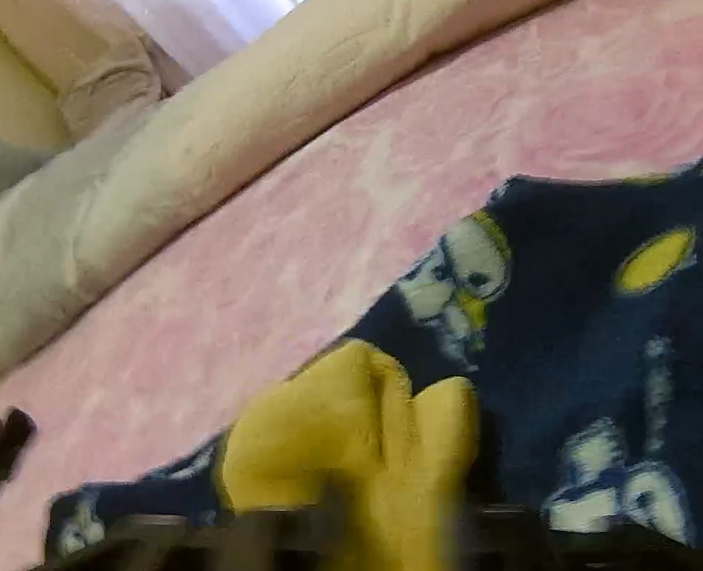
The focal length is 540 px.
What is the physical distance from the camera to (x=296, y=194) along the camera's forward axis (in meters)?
0.533

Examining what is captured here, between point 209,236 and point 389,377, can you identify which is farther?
point 209,236

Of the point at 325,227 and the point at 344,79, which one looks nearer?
the point at 325,227

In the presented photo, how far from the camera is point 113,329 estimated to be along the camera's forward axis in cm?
67.3

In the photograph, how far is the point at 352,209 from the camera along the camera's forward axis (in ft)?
1.380

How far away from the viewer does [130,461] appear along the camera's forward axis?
1.277ft

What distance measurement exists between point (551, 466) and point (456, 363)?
0.186 ft

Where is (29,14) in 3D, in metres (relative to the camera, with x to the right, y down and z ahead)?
(-1.251, -1.094, 1.641)

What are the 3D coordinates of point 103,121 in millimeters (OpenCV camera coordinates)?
(-891, -610, 1748)

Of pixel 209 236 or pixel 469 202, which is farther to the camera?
pixel 209 236

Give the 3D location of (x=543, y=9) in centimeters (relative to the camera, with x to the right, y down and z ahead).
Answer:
(19.1, -29.5, 48.7)

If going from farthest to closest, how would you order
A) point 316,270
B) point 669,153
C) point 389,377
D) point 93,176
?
1. point 93,176
2. point 316,270
3. point 669,153
4. point 389,377

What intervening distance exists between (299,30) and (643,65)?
459mm

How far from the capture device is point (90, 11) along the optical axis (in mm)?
1654

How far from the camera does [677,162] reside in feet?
0.739

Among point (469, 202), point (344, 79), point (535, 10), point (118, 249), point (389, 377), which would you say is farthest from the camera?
point (118, 249)

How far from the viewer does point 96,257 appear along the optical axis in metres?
0.777

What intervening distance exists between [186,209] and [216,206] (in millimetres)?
41

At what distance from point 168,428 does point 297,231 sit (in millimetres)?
195

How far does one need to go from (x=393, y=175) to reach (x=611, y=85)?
0.583ft

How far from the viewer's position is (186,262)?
2.068 feet

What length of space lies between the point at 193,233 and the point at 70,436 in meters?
0.306

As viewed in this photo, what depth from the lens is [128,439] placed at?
16.44 inches
